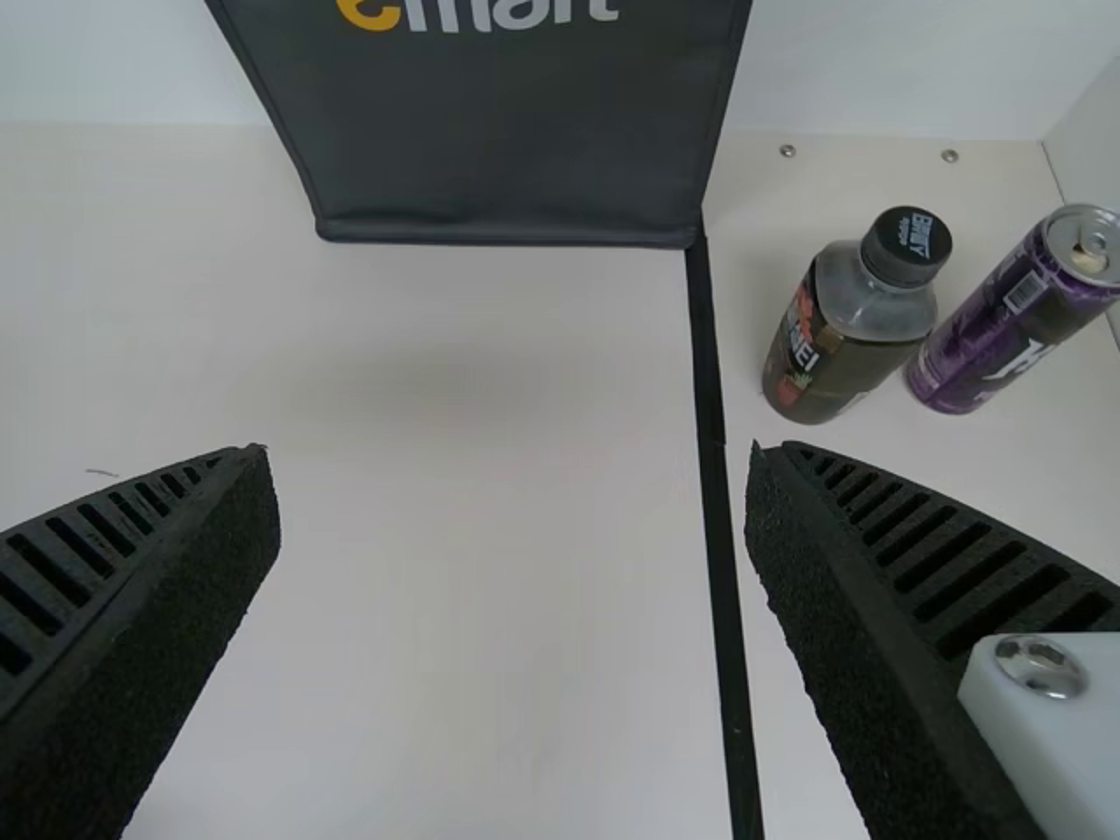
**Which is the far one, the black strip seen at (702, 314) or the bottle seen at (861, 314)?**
black strip

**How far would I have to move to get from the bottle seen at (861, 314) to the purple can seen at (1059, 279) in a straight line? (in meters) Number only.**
0.103

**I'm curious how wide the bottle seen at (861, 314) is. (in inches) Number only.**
2.9

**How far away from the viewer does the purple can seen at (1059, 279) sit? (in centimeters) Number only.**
36.1

